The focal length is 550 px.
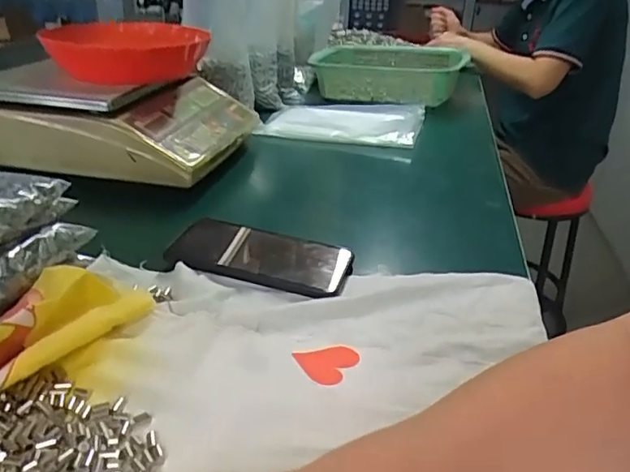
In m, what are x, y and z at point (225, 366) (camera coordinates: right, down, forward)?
(-0.061, 0.089, 0.378)

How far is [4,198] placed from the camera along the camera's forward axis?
40.0cm

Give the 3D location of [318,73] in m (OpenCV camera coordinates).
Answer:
(0.007, -0.314, 1.065)

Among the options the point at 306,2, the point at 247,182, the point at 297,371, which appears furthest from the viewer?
the point at 306,2

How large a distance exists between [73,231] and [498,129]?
1.066m

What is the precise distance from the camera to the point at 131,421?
1.110 feet

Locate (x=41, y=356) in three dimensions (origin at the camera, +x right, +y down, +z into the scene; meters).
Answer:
(-0.179, 0.079, 0.361)

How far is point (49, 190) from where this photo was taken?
432 mm

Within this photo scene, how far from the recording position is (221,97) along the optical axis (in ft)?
2.636

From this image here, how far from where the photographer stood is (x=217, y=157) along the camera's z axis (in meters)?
0.671

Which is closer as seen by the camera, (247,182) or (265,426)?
(265,426)

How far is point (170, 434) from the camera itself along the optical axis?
0.330 m

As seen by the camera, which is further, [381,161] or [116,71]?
[381,161]

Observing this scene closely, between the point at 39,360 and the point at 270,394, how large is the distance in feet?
0.500

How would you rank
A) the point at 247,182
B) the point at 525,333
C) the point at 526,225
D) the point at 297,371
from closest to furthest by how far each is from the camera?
the point at 297,371 < the point at 525,333 < the point at 247,182 < the point at 526,225

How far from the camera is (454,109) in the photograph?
108.3cm

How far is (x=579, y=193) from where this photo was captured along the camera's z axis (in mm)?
1460

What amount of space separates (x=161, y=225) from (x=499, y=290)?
0.415m

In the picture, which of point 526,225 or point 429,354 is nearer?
point 429,354

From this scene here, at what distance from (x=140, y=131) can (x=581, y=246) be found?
1.464 metres

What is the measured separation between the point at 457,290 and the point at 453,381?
0.117 metres

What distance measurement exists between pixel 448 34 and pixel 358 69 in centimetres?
42.0

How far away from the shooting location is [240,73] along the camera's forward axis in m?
0.865
